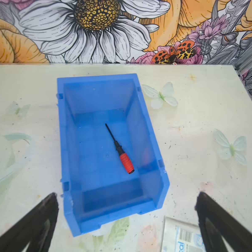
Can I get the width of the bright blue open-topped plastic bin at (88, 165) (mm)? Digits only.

154

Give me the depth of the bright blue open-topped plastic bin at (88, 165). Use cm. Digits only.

31.3

